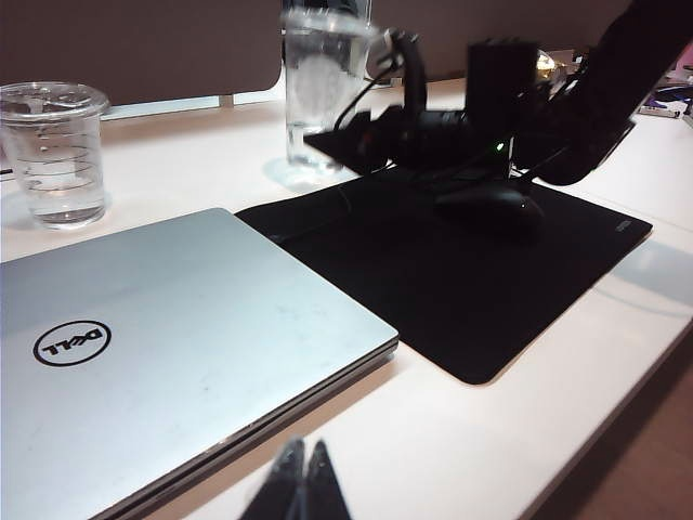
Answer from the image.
Q: Rotating the picture 90 degrees counterclockwise, which would sit farther left, the closed silver laptop near (142, 347) or the dark mouse near (489, 202)?
[A] the closed silver laptop [B] the dark mouse
A: B
Q: If you set aside whichever of the closed silver laptop near (142, 347) and the dark mouse near (489, 202) is farther from the camera, is the closed silver laptop near (142, 347) what remains?
[A] yes [B] no
A: A
Q: Scanning the photo from the right edge inward, does the closed silver laptop near (142, 347) show up earlier than the dark mouse near (489, 202)?
[A] no [B] yes
A: A
Q: Would nudging the dark mouse near (489, 202) a little to the left in the camera's view make the gap between the dark mouse near (489, 202) and the gripper smaller or larger?
[A] smaller [B] larger
A: A
Q: Viewing the camera frame correctly, on which side of the gripper is the closed silver laptop near (142, 347), left or right?
[A] left [B] right
A: A
Q: To get the closed silver laptop near (142, 347) sharp after focusing on the coffee cup near (316, 91), would the focus have to move farther out?
[A] no [B] yes
A: A
